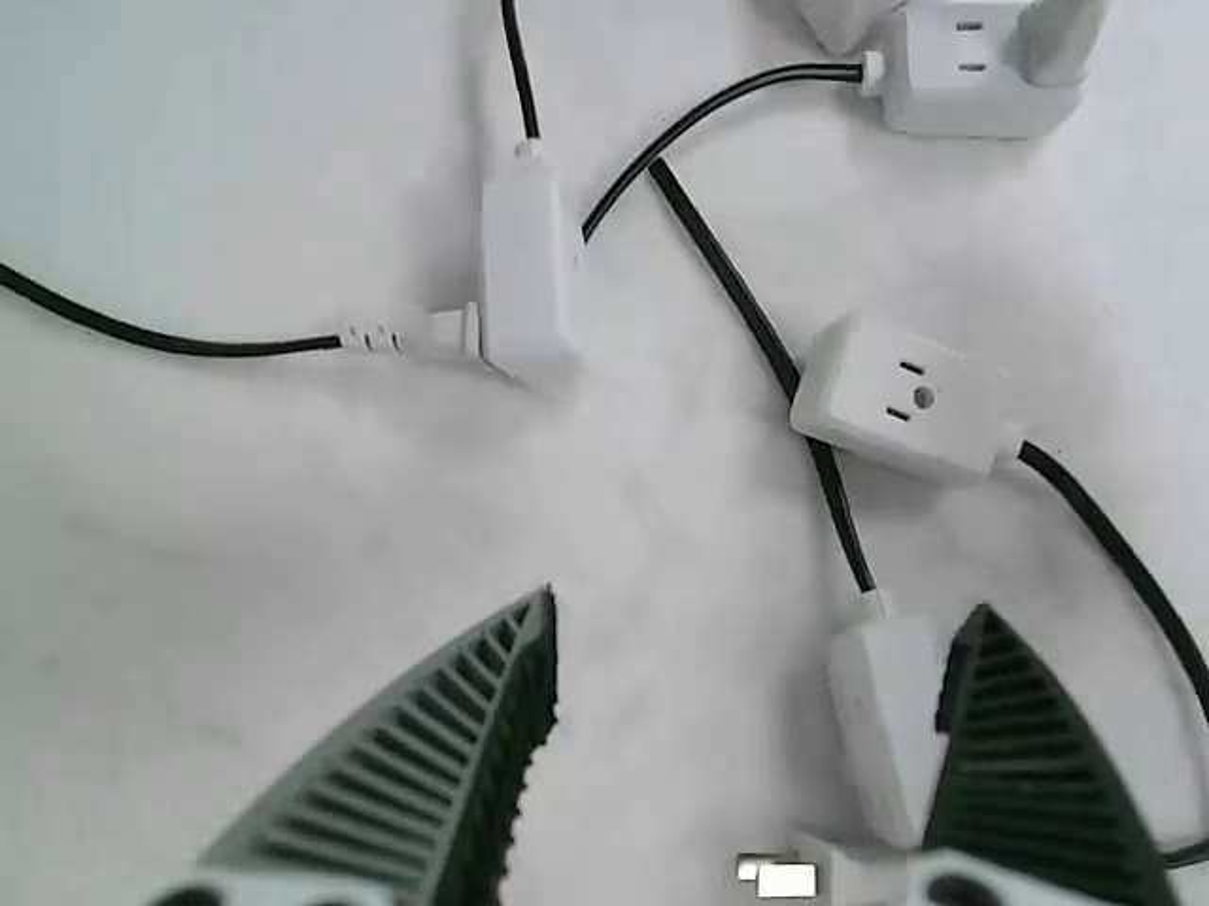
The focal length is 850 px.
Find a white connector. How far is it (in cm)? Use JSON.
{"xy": [531, 234], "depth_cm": 19.9}
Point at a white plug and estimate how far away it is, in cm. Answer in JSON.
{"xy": [971, 70], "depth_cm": 22.3}
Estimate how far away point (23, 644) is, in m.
0.213
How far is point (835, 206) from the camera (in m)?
0.236
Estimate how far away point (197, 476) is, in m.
0.221
